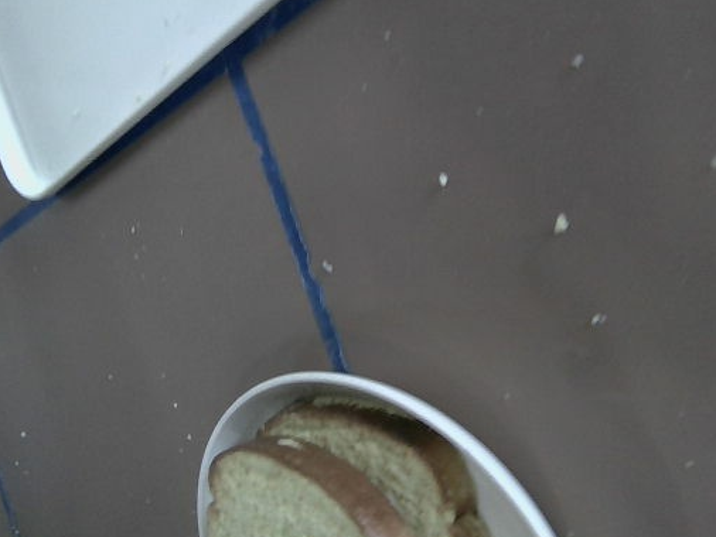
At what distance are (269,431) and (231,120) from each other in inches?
5.66

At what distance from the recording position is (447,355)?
10.37 inches

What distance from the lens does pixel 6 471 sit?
1.774 feet

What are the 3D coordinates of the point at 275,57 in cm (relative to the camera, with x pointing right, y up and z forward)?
(-3.6, 9.3, 28.3)

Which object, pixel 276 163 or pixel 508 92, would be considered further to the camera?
pixel 276 163

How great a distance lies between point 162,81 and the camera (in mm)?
321

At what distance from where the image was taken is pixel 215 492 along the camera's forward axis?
0.280 m

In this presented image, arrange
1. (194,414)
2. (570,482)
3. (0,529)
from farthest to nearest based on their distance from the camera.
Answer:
1. (0,529)
2. (194,414)
3. (570,482)

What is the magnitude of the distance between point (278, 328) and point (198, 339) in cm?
6.2

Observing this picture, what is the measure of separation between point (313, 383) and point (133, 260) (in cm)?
16.1

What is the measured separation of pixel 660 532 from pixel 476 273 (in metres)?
0.109

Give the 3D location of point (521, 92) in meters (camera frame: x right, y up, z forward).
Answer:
(0.056, 0.061, 0.223)

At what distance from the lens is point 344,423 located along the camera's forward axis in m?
0.267

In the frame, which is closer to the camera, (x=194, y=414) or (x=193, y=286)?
(x=193, y=286)

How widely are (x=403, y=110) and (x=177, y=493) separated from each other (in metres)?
0.276

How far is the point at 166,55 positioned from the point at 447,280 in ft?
0.598

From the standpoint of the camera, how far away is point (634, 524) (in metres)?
0.233

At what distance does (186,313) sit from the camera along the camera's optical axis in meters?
0.359

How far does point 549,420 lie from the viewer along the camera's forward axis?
0.800ft

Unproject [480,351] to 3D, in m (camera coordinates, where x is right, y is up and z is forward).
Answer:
(0.047, -0.032, 0.254)

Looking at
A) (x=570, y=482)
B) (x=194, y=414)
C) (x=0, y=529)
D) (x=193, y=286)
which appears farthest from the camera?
(x=0, y=529)

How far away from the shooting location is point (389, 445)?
0.840 feet
